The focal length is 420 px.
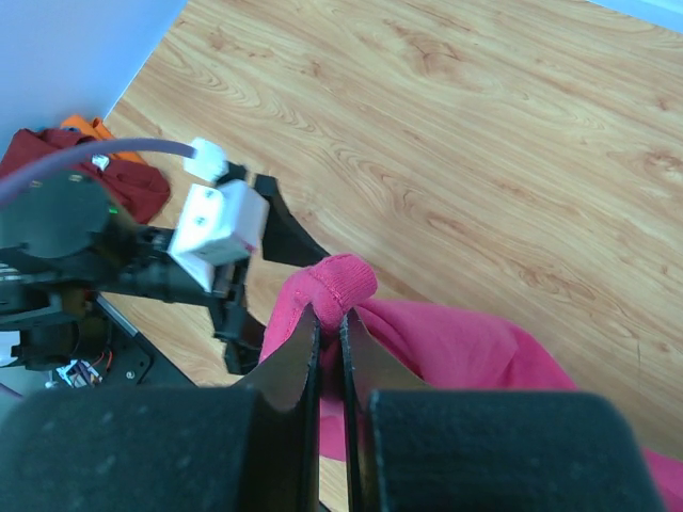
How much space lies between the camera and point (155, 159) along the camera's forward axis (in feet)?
2.14

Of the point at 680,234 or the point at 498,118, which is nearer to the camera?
the point at 680,234

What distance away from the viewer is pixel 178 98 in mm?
663

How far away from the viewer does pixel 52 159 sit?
0.23 metres

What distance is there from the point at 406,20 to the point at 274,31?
0.667 feet

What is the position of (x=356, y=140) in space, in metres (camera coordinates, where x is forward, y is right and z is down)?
(0.568, 0.028, -0.156)

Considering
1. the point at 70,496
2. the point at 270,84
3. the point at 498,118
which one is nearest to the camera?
the point at 70,496

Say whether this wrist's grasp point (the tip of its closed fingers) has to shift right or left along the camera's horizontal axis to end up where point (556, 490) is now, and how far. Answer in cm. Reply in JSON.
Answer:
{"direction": "right", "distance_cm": 1.6}

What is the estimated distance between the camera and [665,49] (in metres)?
0.48

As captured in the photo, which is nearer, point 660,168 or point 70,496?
point 70,496

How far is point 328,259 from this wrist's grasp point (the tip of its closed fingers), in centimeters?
2.3

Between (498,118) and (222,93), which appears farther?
(222,93)

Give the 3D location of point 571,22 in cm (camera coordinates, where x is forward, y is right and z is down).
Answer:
(52.0, 29.9, -29.5)

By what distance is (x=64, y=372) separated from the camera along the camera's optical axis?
607 millimetres

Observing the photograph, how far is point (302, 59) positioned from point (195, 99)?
18.3 centimetres

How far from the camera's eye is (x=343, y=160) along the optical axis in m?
0.57

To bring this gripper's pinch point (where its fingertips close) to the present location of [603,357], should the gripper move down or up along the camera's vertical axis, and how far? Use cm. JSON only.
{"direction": "down", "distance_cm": 9.2}

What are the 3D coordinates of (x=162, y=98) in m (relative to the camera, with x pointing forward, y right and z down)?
(0.672, -0.285, -0.255)

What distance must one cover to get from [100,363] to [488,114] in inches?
25.05

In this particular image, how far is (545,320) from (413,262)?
0.536 feet

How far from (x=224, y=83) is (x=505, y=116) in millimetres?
419

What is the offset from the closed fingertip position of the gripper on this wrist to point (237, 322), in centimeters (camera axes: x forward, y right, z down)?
(11.9, -6.3, 2.4)

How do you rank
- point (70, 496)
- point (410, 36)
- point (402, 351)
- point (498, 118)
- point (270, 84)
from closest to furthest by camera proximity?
1. point (70, 496)
2. point (402, 351)
3. point (498, 118)
4. point (410, 36)
5. point (270, 84)

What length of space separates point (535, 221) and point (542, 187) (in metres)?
0.04

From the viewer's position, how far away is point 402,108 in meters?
0.56

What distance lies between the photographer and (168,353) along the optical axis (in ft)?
1.91

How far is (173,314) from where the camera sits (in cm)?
59.2
